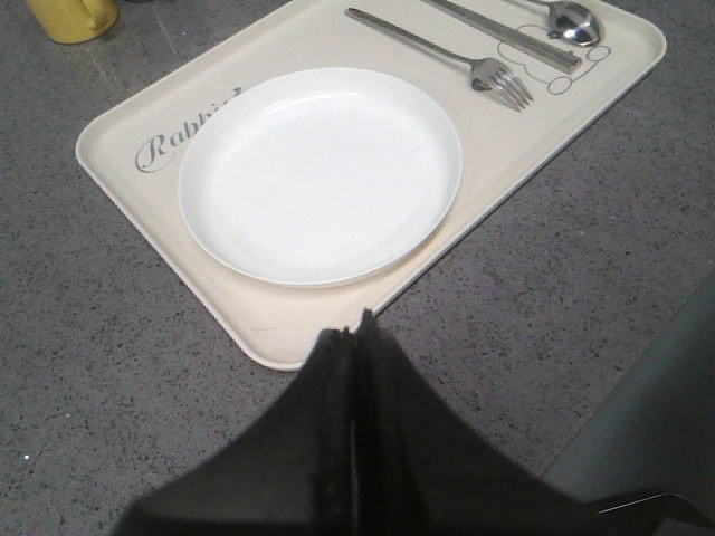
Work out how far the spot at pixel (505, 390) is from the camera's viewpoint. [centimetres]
28.1
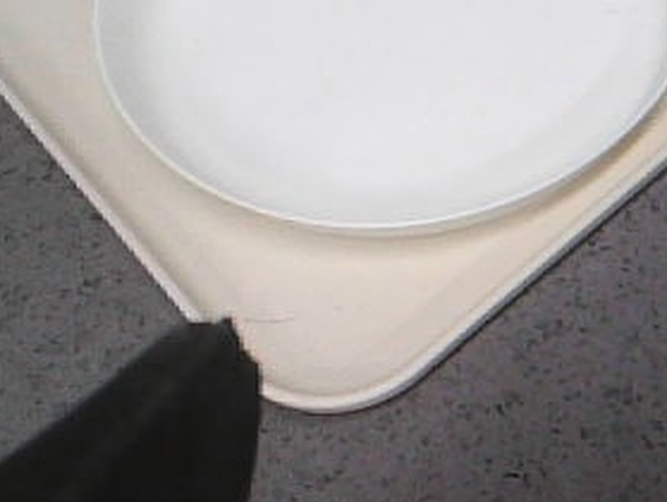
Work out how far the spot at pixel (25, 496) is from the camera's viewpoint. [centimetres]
8.7
